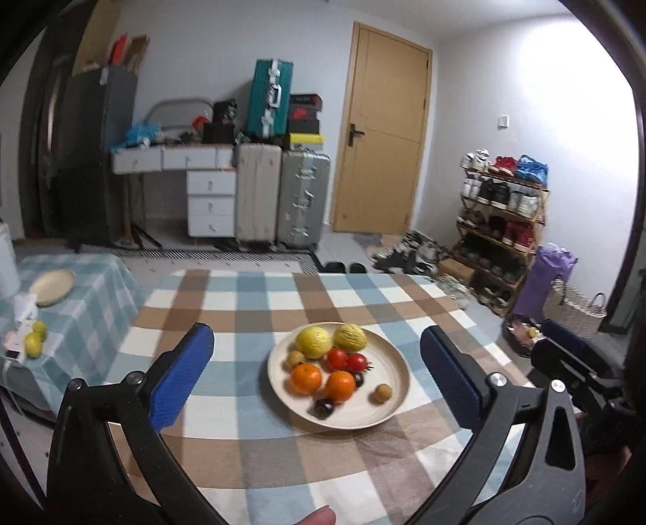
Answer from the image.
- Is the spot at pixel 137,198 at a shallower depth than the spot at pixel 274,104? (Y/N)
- N
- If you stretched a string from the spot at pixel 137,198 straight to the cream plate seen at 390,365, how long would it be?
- 229.3 cm
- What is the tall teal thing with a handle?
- It is a suitcase.
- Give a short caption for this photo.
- A plate of mixed fruit sits on a checked tablecloth between two gripper jaws, in a room with luggage and a shoe rack.
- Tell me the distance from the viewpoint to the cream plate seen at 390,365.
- 34.5 cm
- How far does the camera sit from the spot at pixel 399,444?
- 22.3 cm
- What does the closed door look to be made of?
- Light brown wood
